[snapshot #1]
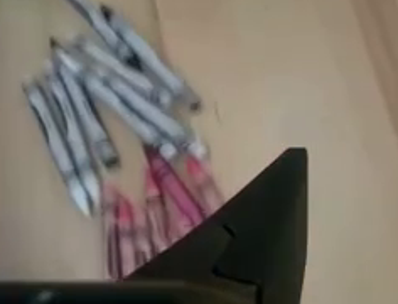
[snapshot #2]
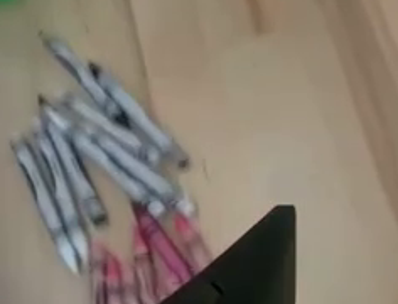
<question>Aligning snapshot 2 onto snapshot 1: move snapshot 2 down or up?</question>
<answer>up</answer>
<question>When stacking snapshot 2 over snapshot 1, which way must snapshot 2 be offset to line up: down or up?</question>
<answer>up</answer>
